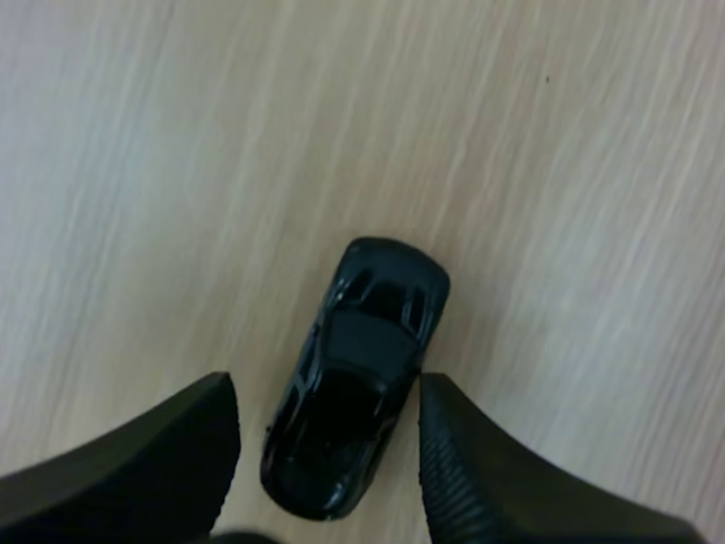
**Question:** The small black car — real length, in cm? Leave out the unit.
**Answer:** 7.3

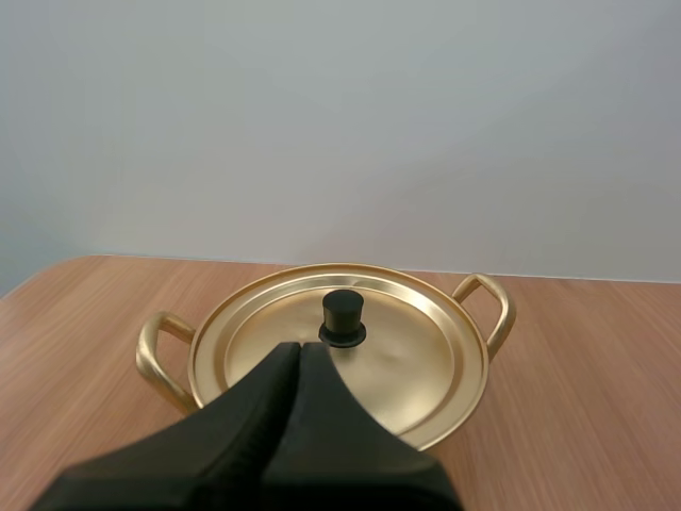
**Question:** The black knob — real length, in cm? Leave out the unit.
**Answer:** 3.2

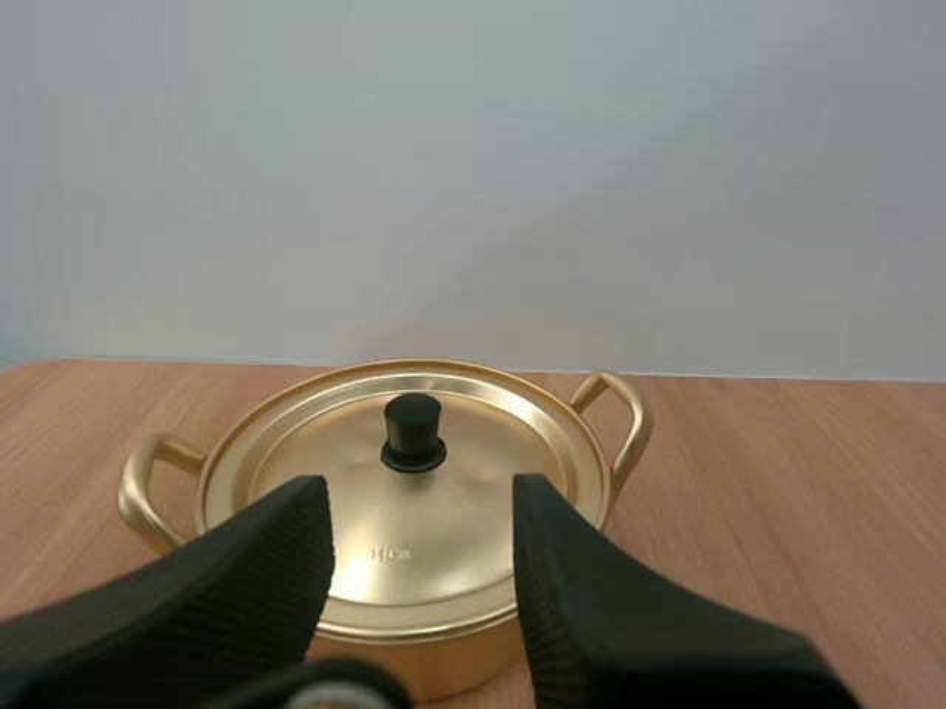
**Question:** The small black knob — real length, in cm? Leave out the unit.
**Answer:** 3.2

